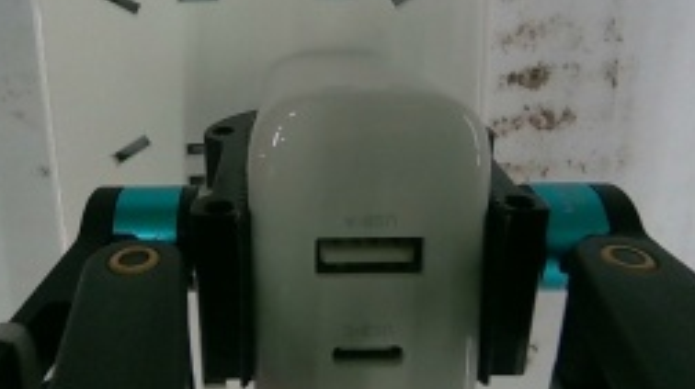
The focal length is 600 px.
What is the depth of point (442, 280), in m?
0.08
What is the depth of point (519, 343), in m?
0.08
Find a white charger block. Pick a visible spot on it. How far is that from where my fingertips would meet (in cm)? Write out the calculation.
Where the fingertips would meet: at (327, 161), depth ≈ 11.2 cm
White charger block: at (368, 147), depth ≈ 7.4 cm
Ahead = object depth - fingertip depth = 7.4 - 11.2 = -3.8 cm
Right of the fingertips ≈ 0.2 cm
Down from the fingertips ≈ -0.4 cm
Distance = sqrt(ahead^2 + right^2 + down^2) = sqrt((-3.8)^2 + 0.2^2 + (-0.4)^2) = 3.8 cm
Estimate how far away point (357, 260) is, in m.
0.08
